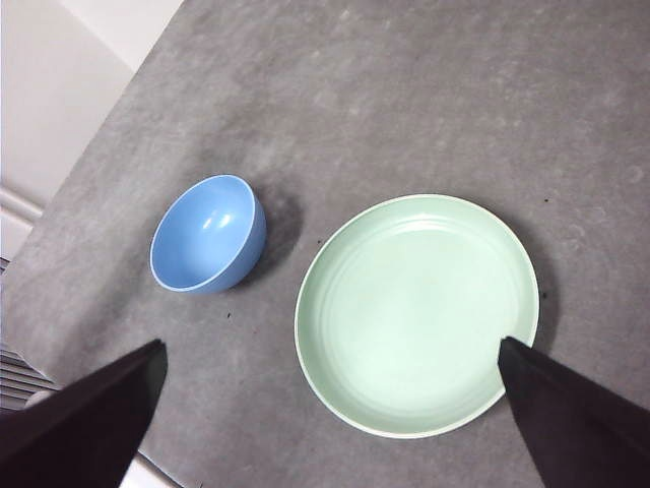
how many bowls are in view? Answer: One bowl
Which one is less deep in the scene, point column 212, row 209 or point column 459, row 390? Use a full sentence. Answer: Comparing point column 212, row 209 with point column 459, row 390, the nearer to the camera is point column 459, row 390.
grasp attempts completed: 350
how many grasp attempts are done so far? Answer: 350 grasp attempts
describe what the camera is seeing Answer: A light green plate and a tilted blue bowl sit on a mottled gray surface, with two dark gripper fingers at the lower edges.
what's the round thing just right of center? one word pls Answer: Plate
